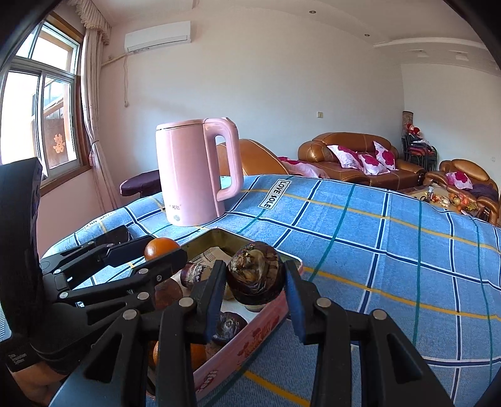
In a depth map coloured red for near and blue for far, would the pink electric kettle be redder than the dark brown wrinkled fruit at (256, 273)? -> No
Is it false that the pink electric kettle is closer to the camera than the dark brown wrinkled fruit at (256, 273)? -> Yes
